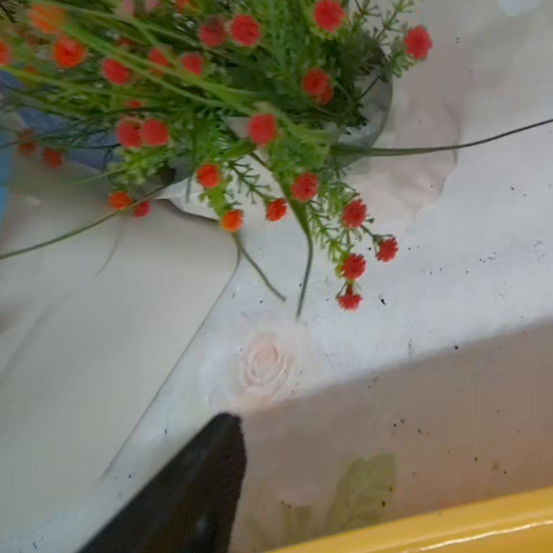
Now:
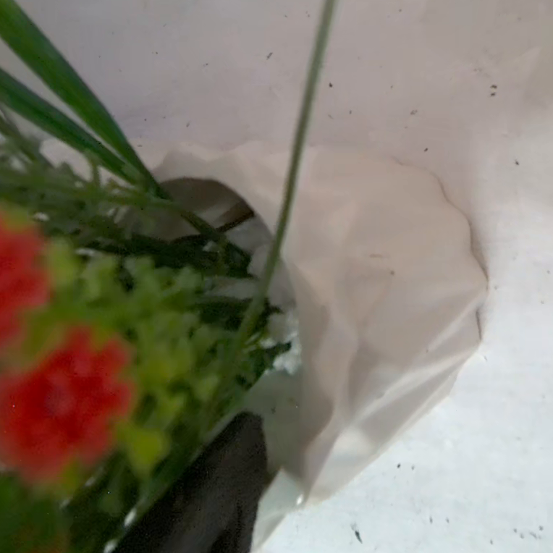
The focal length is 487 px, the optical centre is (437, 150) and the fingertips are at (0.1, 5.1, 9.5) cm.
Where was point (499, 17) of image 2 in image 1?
[460, 5]
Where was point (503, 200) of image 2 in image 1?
[466, 93]
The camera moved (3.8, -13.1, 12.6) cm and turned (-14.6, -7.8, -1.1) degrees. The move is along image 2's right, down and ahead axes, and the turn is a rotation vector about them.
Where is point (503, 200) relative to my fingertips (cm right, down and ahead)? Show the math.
In image 1: (466, 93)
Lens distortion: small
Corrected for the turn = (466, 93) rotated by (14.6, 7.8, 1.1) degrees = (541, -41)
Shift in y = -41 - 200 = -241 px
Pixels from centre = -41 - 150 = -191 px
Depth = (focal length * move down - pixels from centre * move ahead) / shift = (487 * (-13.1) - (-191) * 12.6) / (-241) = (-6379.7 - (-2406.6)) / (-241) = -3973.1 / (-241) = 16.5 cm
Right of the camera = (x - centre x) * depth / focal length = (503 - 437) * 16.5 / 487 = 2.2 cm
Down from the camera = (y - centre y) * depth / focal length = (200 - 150) * 16.5 / 487 = 1.7 cm
From the fingertips = (right, down, depth) - fingertips = (2.2, 1.7, 16.5) - (0.1, 5.1, 9.5) = (2.1, -3.4, 7.0) cm
Between the fingers? no
